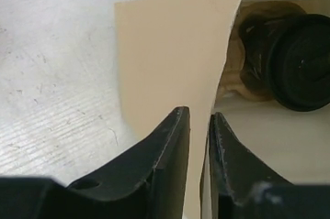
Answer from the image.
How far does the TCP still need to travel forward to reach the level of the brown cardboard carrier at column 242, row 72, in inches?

Still 5.5in.

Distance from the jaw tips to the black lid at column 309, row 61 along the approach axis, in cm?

I'd say 11.8cm.

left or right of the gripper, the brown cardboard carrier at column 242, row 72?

Looks like right.

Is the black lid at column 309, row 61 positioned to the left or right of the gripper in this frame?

Looks like right.

